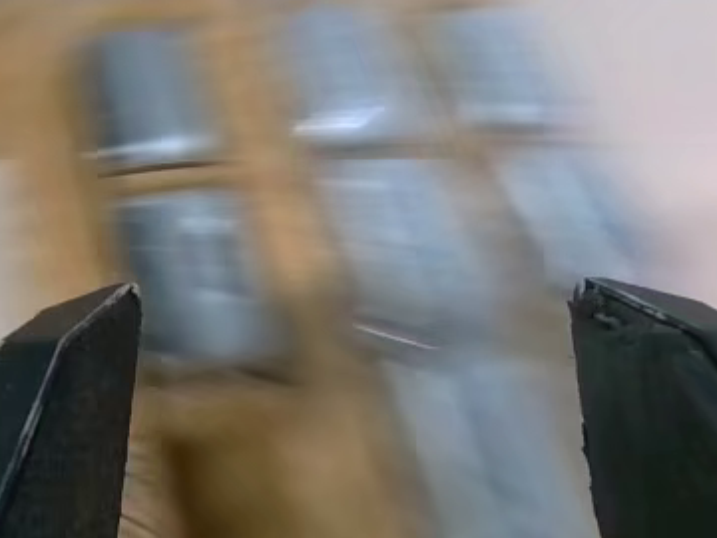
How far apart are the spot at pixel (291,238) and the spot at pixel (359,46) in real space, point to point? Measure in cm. 5.6 centimeters.
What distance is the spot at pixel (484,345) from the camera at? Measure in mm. 154 millimeters.
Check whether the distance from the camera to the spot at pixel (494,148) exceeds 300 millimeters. Nope.
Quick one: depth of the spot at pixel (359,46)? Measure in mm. 188 millimeters.
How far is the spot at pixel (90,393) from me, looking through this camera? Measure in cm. 8.0 centimeters.
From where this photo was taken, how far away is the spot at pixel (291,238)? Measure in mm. 161 millimeters.
